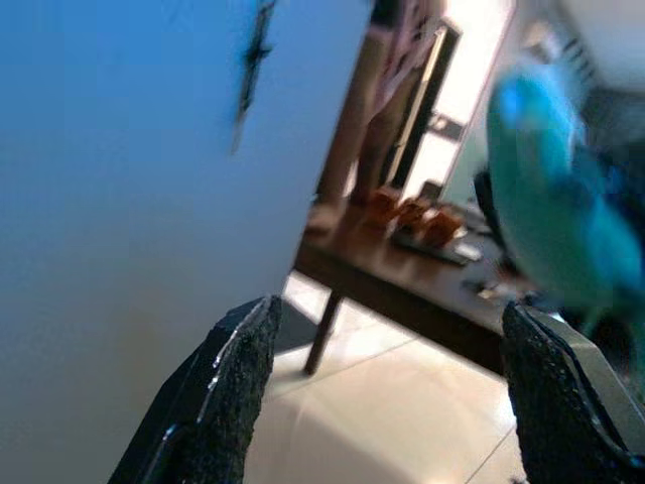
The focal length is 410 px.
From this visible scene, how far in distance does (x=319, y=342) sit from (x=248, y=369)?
1139 mm

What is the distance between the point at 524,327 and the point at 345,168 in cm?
70.0

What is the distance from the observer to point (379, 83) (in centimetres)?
77.9

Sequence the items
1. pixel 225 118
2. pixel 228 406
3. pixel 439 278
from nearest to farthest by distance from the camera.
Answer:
pixel 228 406 < pixel 225 118 < pixel 439 278

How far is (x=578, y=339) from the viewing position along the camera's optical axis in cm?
8.3

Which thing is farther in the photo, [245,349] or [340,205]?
[340,205]

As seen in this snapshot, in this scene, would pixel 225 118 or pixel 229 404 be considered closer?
pixel 229 404

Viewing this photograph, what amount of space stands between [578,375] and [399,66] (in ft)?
2.71

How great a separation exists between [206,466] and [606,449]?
67 mm

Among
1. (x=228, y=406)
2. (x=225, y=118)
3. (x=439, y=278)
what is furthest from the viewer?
(x=439, y=278)

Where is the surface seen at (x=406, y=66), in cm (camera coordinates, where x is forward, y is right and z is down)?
(82.3, 15.9, -35.2)

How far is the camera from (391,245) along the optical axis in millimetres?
810

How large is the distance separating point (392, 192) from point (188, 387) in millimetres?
856

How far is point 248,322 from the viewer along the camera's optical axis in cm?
9.2

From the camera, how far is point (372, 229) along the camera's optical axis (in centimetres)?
85.4

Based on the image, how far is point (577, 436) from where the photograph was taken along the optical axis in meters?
0.07

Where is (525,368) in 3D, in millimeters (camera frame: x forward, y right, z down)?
(91, 44, 29)

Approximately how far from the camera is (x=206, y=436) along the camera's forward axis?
0.226 ft

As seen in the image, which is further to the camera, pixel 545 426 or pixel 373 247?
pixel 373 247

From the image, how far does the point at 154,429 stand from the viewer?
65mm

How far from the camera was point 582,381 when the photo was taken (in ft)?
0.24

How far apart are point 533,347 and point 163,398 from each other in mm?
76

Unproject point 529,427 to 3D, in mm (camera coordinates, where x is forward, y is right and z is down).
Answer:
(87, 43, 40)
